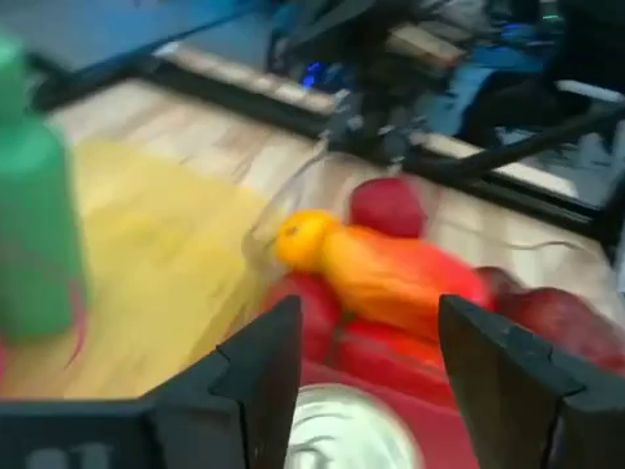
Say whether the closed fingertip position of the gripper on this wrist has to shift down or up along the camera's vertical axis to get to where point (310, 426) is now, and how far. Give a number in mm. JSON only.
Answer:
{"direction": "down", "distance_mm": 74}

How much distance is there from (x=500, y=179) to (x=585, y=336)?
418 mm

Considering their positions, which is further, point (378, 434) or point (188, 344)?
point (188, 344)

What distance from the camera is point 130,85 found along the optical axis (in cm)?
62.1

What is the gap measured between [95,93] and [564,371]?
0.646 m

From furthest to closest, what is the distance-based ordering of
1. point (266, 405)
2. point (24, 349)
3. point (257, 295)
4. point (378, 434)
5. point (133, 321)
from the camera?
point (257, 295) > point (133, 321) > point (24, 349) > point (378, 434) > point (266, 405)

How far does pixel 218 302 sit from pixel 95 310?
0.088 meters

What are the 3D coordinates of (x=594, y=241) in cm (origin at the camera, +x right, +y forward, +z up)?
(39.5, 56.4, -1.0)

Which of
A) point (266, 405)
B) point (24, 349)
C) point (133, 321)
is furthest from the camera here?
point (133, 321)

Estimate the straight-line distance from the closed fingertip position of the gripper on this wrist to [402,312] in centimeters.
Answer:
16.2

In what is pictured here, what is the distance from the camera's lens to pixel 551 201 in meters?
0.598

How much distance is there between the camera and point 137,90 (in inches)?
24.18

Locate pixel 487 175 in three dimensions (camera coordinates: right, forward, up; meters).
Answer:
(0.258, 0.606, 0.087)

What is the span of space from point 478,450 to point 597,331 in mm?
208

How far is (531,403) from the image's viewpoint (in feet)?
0.209

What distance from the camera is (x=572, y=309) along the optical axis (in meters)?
0.251

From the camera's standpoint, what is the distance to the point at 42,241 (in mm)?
249

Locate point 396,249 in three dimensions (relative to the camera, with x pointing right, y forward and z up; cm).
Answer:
(5.5, 27.3, -1.0)

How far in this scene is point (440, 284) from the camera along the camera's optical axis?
0.259 meters

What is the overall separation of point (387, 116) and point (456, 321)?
0.522 metres

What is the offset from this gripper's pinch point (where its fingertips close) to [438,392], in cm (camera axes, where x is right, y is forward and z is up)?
(5.8, 13.5, -7.3)

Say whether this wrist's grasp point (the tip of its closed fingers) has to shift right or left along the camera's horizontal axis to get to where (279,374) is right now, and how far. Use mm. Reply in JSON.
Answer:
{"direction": "left", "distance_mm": 23}

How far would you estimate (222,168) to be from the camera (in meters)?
0.505

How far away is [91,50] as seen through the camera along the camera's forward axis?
9.275 feet

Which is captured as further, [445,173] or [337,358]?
[445,173]

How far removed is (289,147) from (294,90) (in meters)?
0.208

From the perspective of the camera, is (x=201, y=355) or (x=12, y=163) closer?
(x=12, y=163)
